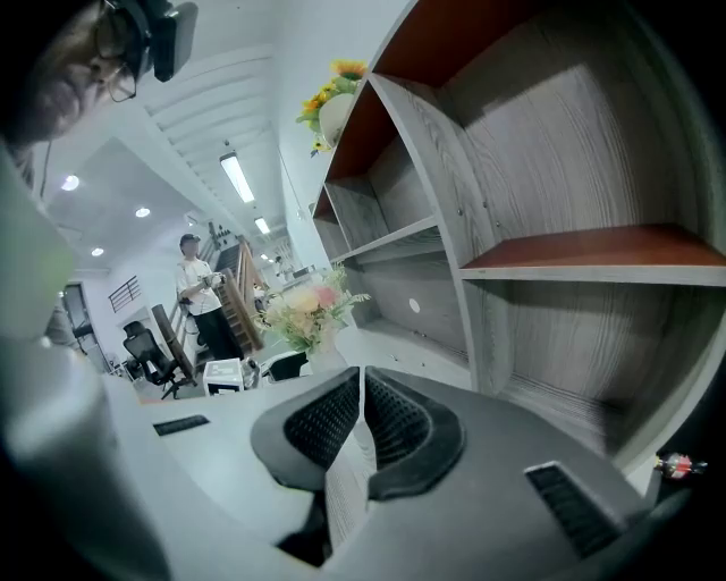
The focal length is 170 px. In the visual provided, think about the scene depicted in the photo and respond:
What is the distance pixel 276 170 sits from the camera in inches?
80.41

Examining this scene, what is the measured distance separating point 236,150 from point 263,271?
2.390 metres

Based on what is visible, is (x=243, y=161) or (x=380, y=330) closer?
(x=380, y=330)

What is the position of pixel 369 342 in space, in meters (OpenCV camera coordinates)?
(0.020, 0.195, 0.587)

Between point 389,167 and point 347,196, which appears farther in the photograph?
point 347,196

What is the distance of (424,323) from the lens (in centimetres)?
46.2

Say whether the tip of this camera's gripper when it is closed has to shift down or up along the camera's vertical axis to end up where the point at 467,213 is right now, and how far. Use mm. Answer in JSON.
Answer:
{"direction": "up", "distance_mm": 131}

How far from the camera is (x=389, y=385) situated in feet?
0.275

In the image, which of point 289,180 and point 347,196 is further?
point 289,180

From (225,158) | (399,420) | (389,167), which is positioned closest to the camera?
(399,420)

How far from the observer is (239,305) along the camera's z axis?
194.9cm

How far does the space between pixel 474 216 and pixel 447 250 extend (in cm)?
6.0

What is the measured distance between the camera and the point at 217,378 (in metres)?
0.182

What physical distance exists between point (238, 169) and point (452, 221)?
2.190 metres

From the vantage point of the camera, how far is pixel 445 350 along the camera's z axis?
39.9cm

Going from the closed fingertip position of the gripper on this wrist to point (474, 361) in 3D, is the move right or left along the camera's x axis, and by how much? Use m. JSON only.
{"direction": "right", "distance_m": 0.141}

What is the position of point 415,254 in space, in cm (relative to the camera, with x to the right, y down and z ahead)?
(12.0, -7.4, 38.0)

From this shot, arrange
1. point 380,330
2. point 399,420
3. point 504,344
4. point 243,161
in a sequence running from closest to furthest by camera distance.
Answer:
point 399,420
point 504,344
point 380,330
point 243,161

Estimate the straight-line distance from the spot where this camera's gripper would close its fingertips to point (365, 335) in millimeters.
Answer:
549

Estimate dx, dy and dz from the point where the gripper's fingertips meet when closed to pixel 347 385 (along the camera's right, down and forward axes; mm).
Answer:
(-2, 4, -15)

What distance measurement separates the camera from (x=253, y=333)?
2.022 metres

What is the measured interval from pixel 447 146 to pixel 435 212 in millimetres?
87

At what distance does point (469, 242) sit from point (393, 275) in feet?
1.152

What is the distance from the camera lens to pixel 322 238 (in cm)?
64.7

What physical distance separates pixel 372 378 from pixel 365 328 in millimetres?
610

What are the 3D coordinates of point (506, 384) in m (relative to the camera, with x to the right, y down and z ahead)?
(0.252, 0.171, 0.225)

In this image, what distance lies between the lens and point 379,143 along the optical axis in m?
0.271
